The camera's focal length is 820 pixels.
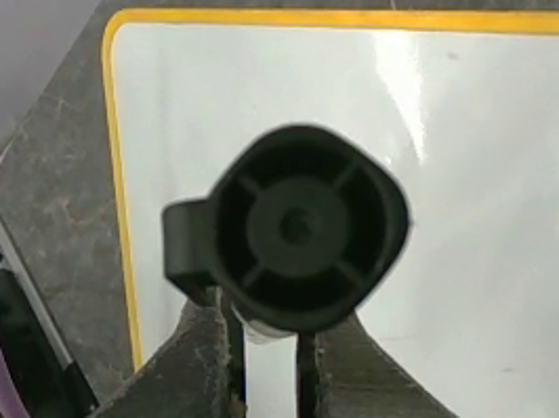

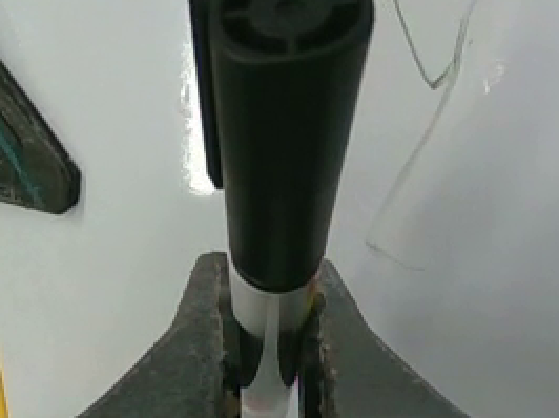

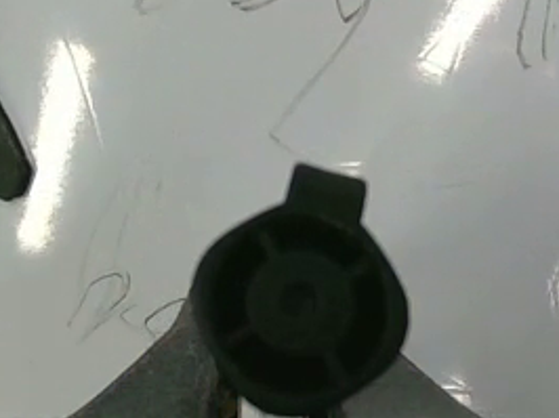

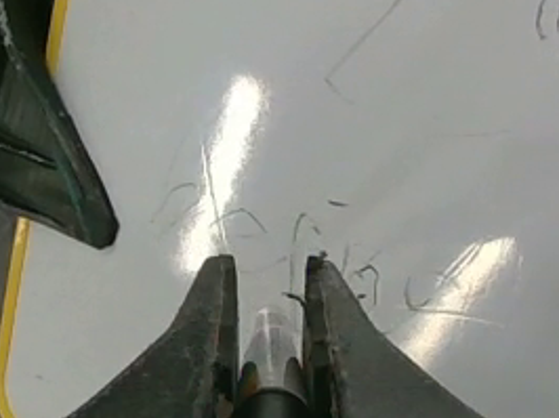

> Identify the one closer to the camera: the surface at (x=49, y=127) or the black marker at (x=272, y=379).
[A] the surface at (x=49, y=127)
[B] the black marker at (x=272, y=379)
[B]
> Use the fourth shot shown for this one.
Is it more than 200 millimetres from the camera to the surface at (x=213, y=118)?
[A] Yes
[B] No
[A]
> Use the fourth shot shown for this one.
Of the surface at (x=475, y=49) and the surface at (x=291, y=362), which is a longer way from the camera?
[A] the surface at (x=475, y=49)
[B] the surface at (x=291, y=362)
[A]
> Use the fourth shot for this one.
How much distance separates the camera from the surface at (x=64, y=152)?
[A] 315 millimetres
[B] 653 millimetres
[A]
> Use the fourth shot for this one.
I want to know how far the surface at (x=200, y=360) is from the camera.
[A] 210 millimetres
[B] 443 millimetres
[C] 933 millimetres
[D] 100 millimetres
[D]
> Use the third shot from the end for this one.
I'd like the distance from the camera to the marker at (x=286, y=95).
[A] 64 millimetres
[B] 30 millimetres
[A]
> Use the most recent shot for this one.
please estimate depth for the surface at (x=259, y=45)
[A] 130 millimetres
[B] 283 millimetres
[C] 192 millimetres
[B]
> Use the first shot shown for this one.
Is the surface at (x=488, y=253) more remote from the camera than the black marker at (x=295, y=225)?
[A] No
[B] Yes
[B]
